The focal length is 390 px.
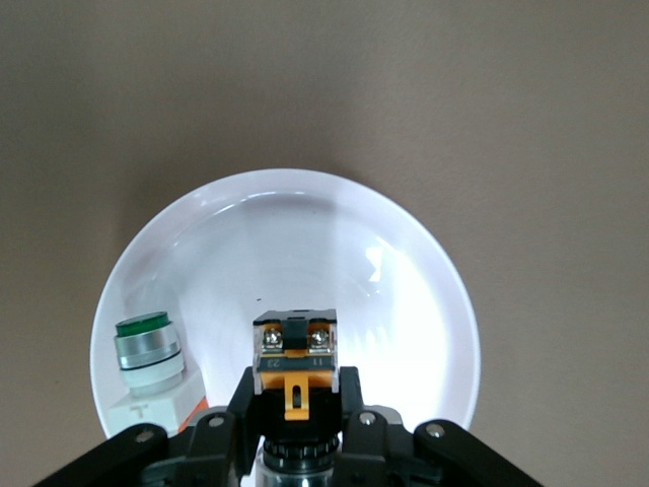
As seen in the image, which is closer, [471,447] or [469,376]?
[471,447]

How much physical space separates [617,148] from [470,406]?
0.494 ft

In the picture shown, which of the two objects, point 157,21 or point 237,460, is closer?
point 237,460

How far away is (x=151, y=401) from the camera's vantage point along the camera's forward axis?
16.8 centimetres

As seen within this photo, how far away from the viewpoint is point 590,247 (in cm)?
20.2

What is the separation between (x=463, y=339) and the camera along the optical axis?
0.621ft

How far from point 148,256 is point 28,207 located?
7.3 cm

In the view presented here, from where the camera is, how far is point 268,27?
0.638ft

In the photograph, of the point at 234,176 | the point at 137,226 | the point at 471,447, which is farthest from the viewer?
the point at 137,226

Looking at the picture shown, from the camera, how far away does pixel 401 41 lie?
0.642ft

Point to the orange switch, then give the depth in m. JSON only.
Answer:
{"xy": [295, 360], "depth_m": 0.126}

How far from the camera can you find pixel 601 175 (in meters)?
0.20

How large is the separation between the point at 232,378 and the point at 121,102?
0.491ft

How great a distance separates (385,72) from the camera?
0.644ft

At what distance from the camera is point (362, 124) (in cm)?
19.7

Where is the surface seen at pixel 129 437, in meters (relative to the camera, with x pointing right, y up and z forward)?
(-0.054, -0.053, 0.107)

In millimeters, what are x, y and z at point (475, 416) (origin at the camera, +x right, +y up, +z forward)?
(78, -91, 206)

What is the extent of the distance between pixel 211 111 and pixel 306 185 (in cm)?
6.4
